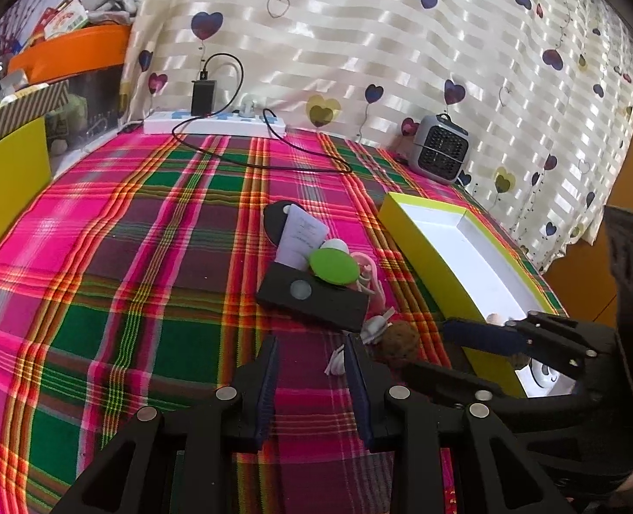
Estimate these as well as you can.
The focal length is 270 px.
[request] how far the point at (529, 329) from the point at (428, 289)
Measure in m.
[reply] ~0.108 m
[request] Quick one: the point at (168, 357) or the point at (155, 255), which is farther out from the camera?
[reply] the point at (155, 255)
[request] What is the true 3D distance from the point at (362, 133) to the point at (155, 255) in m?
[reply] ~0.514 m
